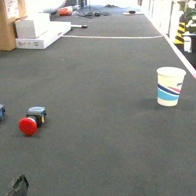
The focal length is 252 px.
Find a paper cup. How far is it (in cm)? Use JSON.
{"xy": [170, 86], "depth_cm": 65.6}
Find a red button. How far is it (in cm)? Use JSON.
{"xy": [29, 125], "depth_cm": 52.7}
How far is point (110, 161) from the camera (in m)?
0.474
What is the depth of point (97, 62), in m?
1.034
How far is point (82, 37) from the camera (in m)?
1.453
